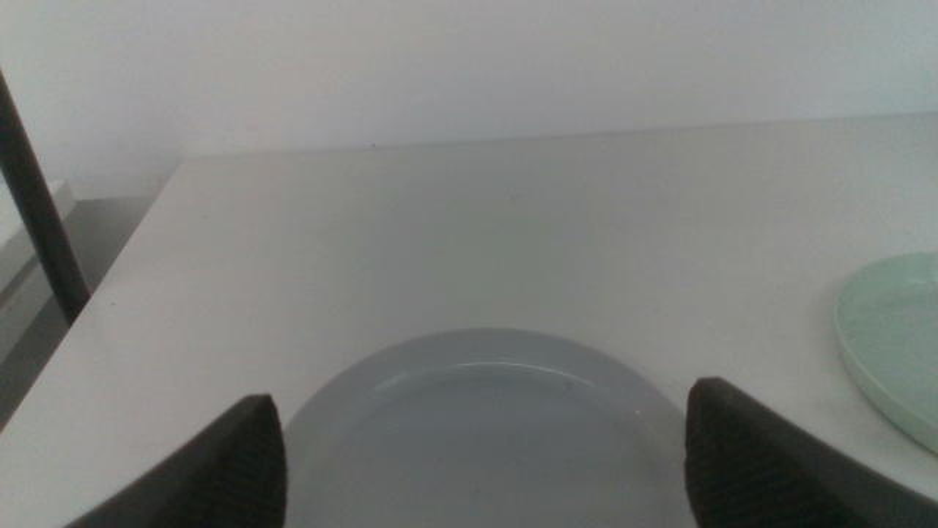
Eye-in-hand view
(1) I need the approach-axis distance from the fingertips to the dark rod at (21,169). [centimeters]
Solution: 28.3
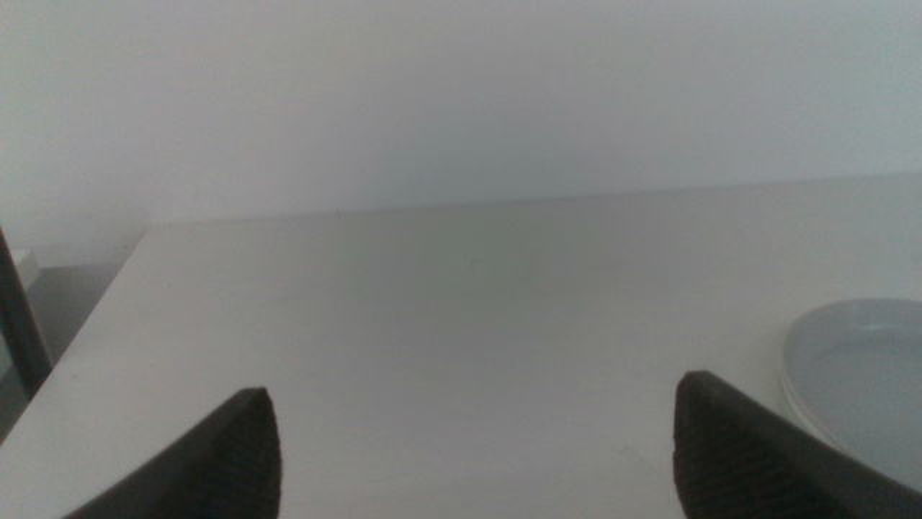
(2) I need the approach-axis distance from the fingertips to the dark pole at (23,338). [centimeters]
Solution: 27.4
